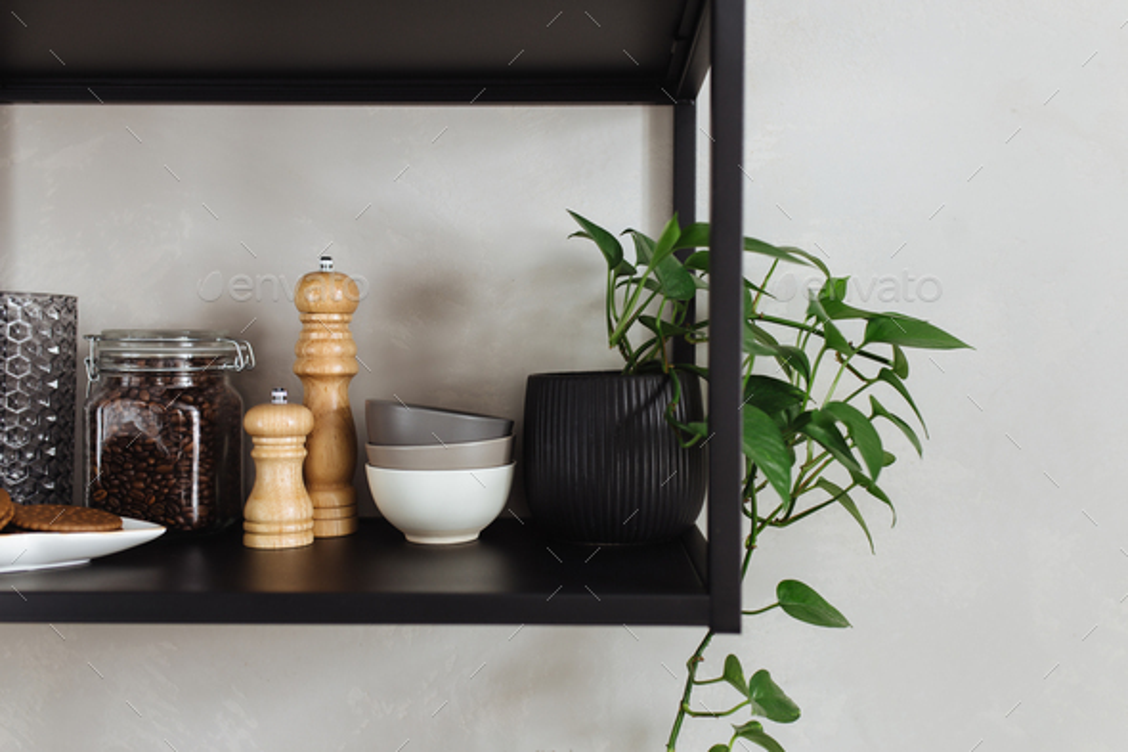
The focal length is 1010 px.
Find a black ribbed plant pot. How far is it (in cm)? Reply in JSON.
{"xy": [610, 458], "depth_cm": 75.1}
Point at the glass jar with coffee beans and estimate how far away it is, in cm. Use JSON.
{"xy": [165, 427], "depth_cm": 77.3}
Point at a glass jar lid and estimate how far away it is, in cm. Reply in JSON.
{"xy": [165, 353], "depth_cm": 78.1}
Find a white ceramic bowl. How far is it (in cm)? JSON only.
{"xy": [440, 502], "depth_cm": 76.0}
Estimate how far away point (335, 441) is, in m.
0.810
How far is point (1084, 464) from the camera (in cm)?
89.7
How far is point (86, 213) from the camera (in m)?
0.900
